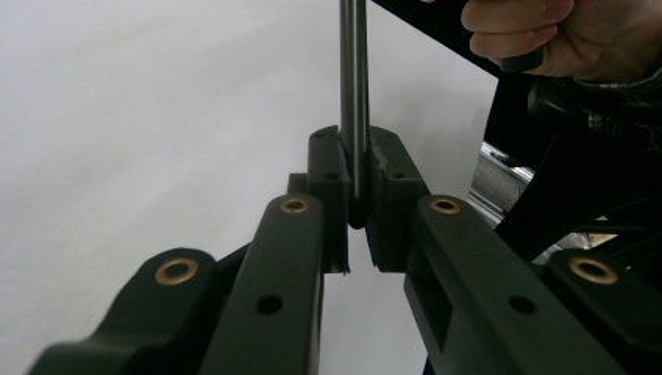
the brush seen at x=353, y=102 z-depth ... 10.5 centimetres
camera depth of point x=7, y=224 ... 15.2 centimetres
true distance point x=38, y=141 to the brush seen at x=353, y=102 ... 18.0 centimetres
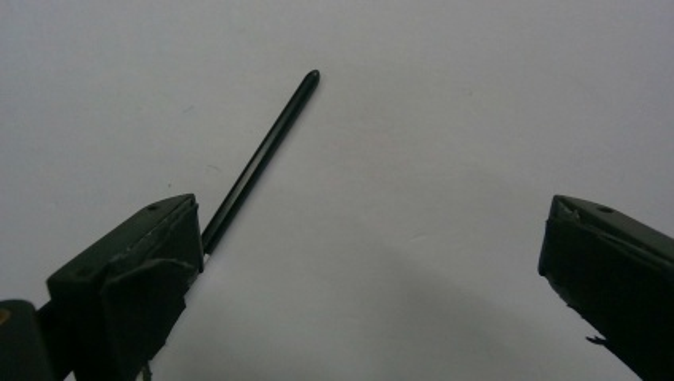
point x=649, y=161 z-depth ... 15.8 centimetres
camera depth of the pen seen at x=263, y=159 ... 16.0 centimetres
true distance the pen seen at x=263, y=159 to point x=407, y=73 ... 8.7 centimetres
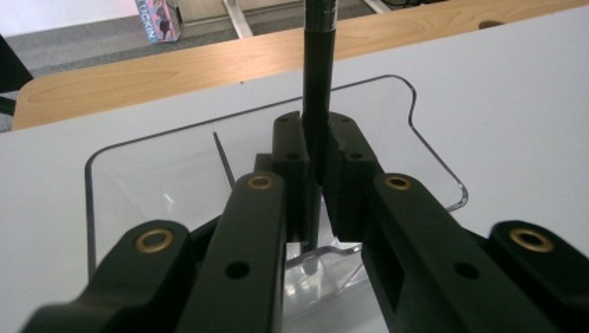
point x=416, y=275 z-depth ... 5.9 centimetres
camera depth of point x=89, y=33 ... 136.8 centimetres
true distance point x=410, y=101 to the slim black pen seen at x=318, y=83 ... 5.2 centimetres
